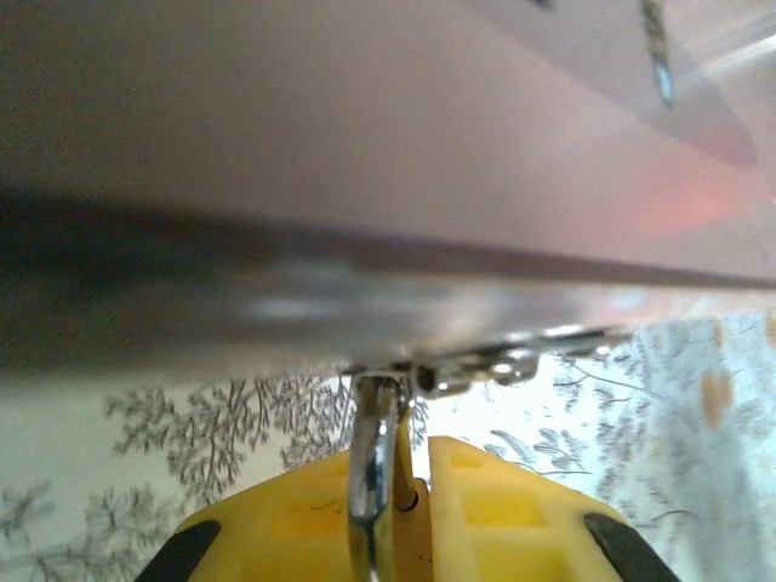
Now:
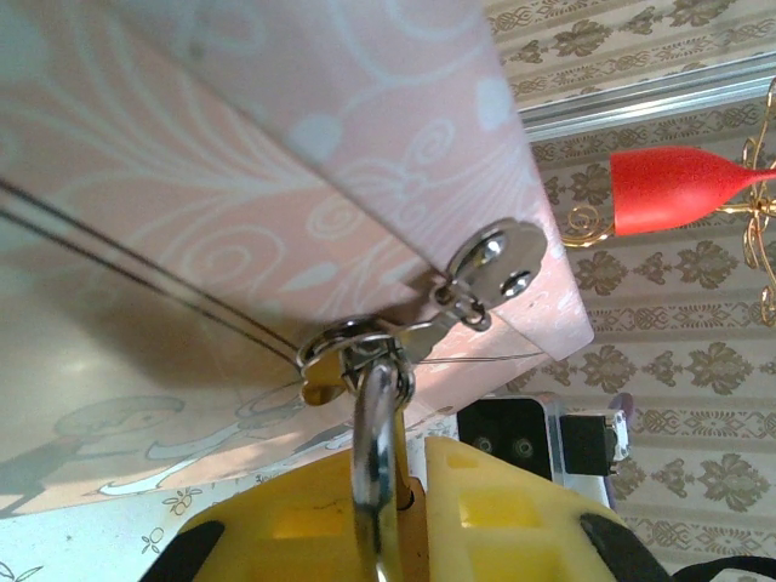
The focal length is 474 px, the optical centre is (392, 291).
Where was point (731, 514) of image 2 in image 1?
out of view
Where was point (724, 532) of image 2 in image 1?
out of view
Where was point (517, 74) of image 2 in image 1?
out of view
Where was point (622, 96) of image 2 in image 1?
out of view
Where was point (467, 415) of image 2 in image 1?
out of view
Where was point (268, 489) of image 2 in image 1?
on the gripper
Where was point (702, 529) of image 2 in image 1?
out of view
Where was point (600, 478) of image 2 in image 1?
out of view
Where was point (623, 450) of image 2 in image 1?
out of view
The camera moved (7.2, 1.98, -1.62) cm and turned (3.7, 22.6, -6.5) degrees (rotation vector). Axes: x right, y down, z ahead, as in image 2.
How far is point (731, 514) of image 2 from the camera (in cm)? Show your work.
In image 1: out of view, so can't triangulate
Depth by eye ≈ 58.1 cm
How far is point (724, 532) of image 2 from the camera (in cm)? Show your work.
In image 1: out of view, so can't triangulate
Depth by eye ≈ 58.0 cm
